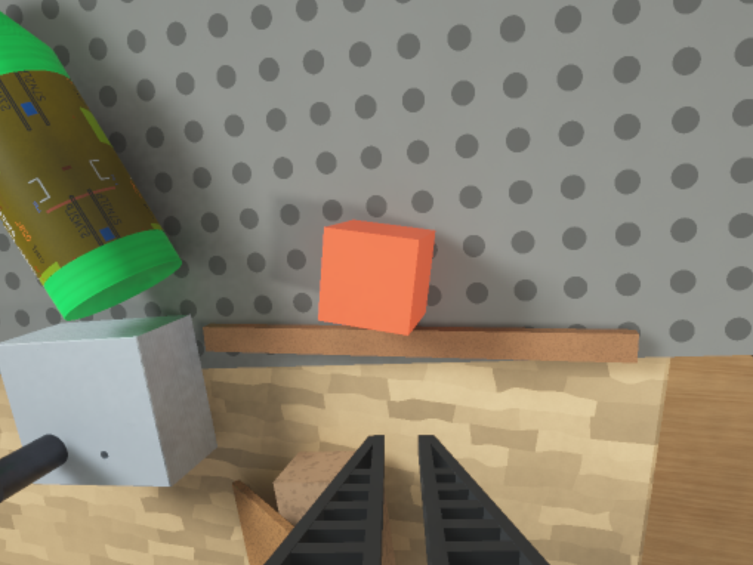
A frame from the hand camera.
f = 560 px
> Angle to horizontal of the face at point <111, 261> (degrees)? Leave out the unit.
42
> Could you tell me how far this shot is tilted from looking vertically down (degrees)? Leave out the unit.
19
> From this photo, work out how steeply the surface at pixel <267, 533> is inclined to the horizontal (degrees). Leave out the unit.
39
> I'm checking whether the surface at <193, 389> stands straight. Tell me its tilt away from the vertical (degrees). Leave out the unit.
0
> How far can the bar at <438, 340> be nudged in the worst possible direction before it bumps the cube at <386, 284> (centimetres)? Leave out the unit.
0.6
